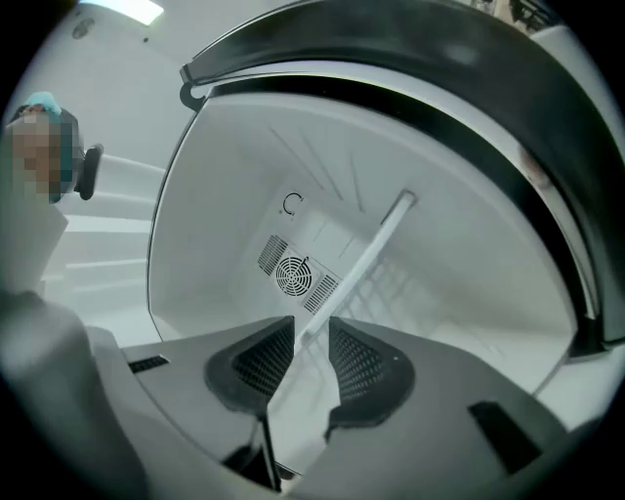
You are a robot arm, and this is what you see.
Which of point (233,191) and the fan vent at pixel (290,274) is at the front, depth-wise? -> point (233,191)
whats closer to the camera point (372,164) or point (295,184) -> point (372,164)
Based on this photo, what's the distance between point (422,288) and the fan vent at pixel (290,274)? [inches] -> 9.7
What's the z-distance of point (326,341) from the camera? [inches] -> 10.7
What's the distance to point (422,288) from the camera position? [inches] -> 8.3
Please identify which of point (292,236) and point (247,143) is nearest the camera. -> point (247,143)
